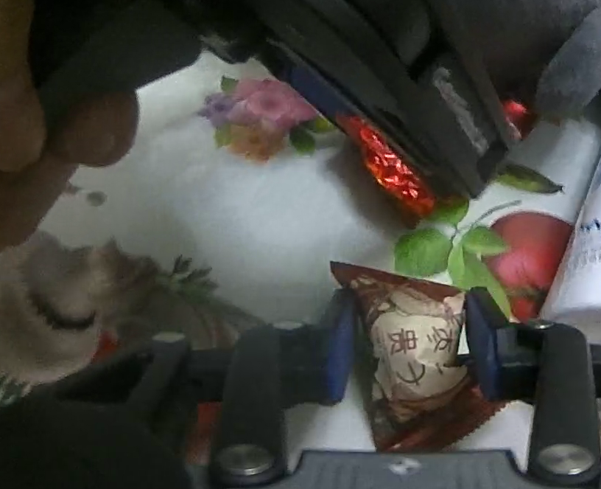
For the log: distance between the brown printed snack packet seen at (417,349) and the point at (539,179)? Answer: About 16 centimeters.
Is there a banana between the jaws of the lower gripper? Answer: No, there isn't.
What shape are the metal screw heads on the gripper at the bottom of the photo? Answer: Round
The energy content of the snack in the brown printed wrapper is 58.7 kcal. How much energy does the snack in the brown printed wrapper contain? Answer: It contains 58.7 kcal.
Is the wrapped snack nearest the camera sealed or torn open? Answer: It looks sealed in its wrapper.
